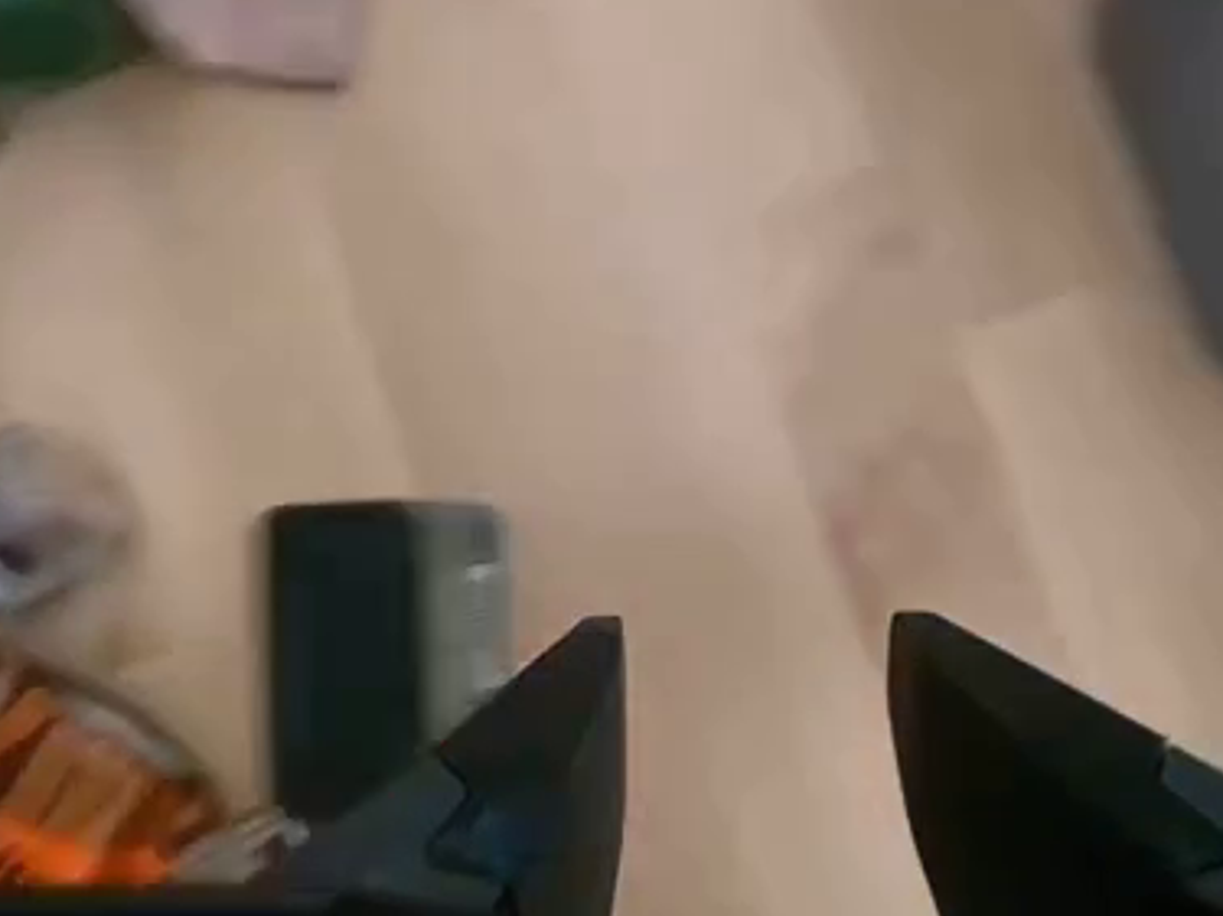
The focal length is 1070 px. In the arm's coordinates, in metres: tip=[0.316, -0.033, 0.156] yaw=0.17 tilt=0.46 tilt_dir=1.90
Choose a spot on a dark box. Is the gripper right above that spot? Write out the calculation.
Dark box: pixel (383, 604)
Going straight down, the gripper lands at: (742, 621)
Error right in the image ≈ -0.064 m
Error up in the image ≈ 0.005 m
Image right, in the arm's axes = (cos(yaw), sin(yaw)) = (cos(0.17), sin(0.17)) = (0.986, 0.169)
Image up, in the arm's axes = (-sin(yaw), cos(yaw)) = (-0.169, 0.986)
Move = error right × image right + error up × image up = -0.064 × (0.986, 0.169) + 0.005 × (-0.169, 0.986) = (-0.064, -0.006) m
Target = tip + move = (0.316, -0.033) + (-0.064, -0.006) = (0.252, -0.039) m
Distance to move = √((-0.064)² + (-0.006)²) = 0.064 m
Lined up (within 0.02 m)? 0.064 ≥ 0.02, so no
